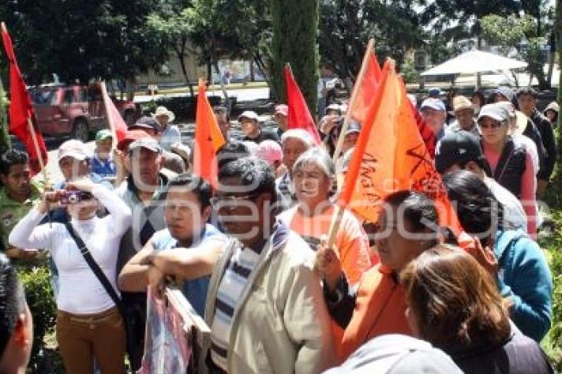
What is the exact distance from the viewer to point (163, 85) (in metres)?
64.9

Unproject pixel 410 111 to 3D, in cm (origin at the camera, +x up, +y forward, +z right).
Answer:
(36, 337, 61)

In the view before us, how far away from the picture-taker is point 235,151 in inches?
158

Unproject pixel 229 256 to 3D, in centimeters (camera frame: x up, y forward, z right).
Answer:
(-30, 302, -22)

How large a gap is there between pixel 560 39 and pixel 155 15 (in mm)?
22650

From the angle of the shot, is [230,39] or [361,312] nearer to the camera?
[361,312]

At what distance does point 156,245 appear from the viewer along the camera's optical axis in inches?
139

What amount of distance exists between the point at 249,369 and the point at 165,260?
59 centimetres

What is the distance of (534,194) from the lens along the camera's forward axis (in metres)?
5.27

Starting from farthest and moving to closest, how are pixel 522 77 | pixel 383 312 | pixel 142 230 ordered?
pixel 522 77, pixel 142 230, pixel 383 312

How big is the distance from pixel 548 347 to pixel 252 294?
11.6 ft

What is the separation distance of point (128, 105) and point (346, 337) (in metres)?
23.1

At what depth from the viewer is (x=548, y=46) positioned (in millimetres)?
35134

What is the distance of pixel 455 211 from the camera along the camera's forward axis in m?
3.08

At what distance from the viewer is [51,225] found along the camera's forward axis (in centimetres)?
424

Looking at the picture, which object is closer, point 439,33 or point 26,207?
point 26,207

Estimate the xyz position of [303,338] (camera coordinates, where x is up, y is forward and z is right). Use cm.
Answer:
(-58, 272, 9)

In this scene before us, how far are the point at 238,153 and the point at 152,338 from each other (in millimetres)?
1074

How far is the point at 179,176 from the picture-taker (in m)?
3.63

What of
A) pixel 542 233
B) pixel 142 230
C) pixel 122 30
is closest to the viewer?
pixel 142 230

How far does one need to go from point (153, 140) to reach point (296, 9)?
23.8ft

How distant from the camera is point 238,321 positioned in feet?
9.16

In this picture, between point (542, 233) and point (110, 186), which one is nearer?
point (110, 186)
